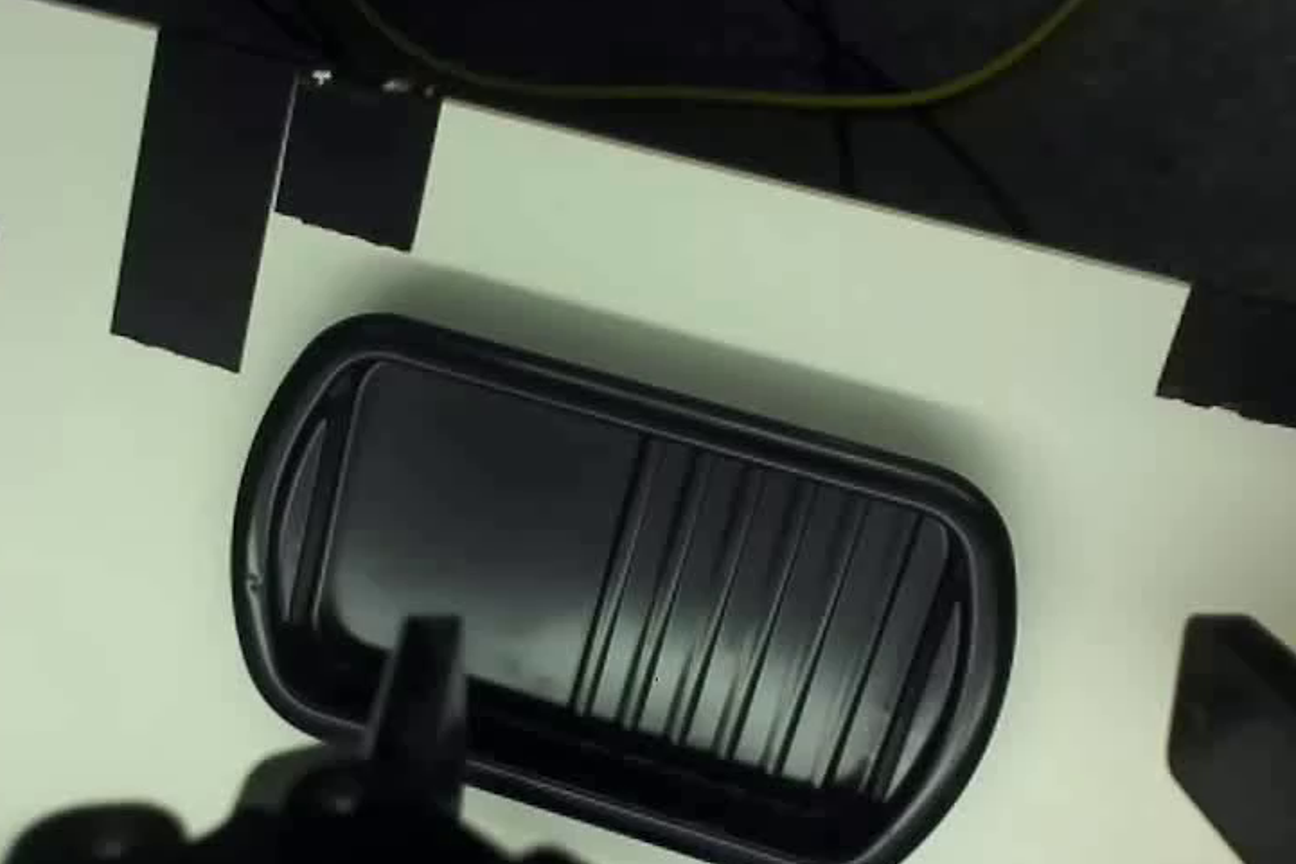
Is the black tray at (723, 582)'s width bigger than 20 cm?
no

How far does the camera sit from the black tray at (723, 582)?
44.8 cm

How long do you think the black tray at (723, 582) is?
25.5 cm

